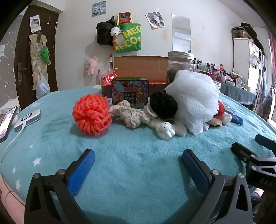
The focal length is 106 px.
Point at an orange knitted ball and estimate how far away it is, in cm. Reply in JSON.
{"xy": [92, 114], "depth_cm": 12.0}
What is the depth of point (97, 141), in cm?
12.9
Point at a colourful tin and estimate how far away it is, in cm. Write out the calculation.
Position in the image: (129, 91)
Opposite edges: (111, 91), (148, 93)
Span in pixels = sqrt((148 - 111)^2 + (93 - 91)^2) = 37 px
Actual span: about 6.7 cm
Distance from the camera = focal length * actual span / span in pixels = 106 * 6.7 / 37 = 19.2 cm
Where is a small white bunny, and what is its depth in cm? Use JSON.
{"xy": [166, 131], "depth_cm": 13.2}
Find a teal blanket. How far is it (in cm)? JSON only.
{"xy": [138, 155], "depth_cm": 11.1}
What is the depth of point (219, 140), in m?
0.124
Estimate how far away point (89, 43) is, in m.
1.029
